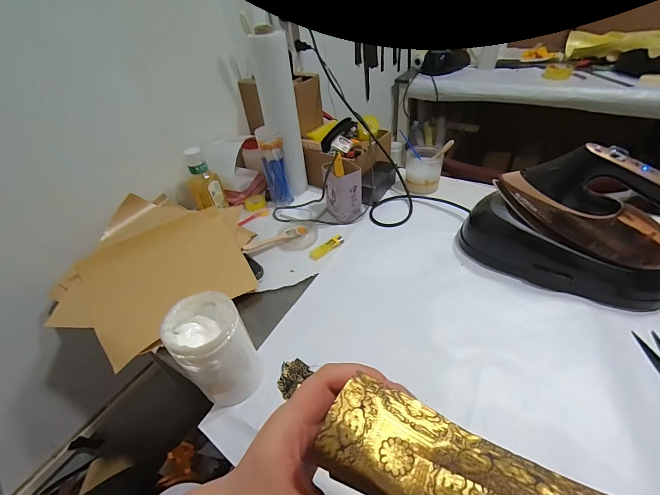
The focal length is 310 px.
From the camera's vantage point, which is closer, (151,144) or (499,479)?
(499,479)

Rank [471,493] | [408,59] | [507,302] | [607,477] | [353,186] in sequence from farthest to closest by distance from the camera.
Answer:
[408,59], [353,186], [507,302], [607,477], [471,493]

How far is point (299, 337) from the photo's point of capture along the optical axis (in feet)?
1.606

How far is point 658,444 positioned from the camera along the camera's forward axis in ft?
1.121

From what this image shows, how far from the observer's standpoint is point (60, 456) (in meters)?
0.696

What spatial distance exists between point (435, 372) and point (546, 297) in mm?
225

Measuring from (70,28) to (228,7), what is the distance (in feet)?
1.279

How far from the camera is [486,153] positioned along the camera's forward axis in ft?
6.527

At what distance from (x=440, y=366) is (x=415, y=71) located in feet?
5.493

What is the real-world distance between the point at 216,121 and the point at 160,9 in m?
0.249

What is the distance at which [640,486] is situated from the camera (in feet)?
1.041

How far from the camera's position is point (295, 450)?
0.174 metres

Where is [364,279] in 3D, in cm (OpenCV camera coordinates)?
(6.1, 5.8, 55.4)

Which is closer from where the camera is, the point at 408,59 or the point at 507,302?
the point at 507,302

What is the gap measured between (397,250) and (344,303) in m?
0.158

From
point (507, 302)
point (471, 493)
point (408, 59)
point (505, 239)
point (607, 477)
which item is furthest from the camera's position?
point (408, 59)

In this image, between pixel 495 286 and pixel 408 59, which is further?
pixel 408 59

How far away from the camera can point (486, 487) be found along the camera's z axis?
0.134 m

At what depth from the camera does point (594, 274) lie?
19.47 inches

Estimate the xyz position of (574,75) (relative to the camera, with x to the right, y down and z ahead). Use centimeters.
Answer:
(102.3, -71.9, 131.1)

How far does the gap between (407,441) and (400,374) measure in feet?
0.994

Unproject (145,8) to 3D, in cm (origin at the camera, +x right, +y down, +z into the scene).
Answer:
(-33.6, -43.5, 57.1)

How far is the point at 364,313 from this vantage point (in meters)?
0.508
